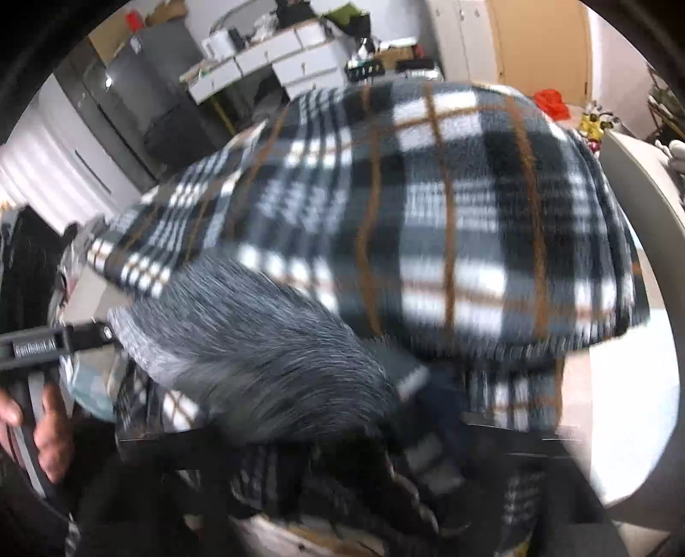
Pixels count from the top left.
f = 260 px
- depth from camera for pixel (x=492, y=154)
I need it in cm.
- The depth is 8.4 cm.
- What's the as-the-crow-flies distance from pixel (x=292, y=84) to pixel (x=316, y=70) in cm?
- Just about 14.9 cm.
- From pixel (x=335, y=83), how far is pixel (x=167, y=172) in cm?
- Straight line: 151.1 cm.
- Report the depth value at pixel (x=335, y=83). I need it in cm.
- Roughly 100.9 cm.
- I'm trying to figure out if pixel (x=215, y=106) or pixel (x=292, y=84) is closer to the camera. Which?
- Pixel (x=292, y=84) is nearer.
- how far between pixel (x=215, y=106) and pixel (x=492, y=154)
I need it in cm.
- About 179.6 cm, straight-line.
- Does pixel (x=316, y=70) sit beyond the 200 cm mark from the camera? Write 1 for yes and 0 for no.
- 0
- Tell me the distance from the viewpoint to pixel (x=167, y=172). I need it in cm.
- Estimated at 158.7 cm.
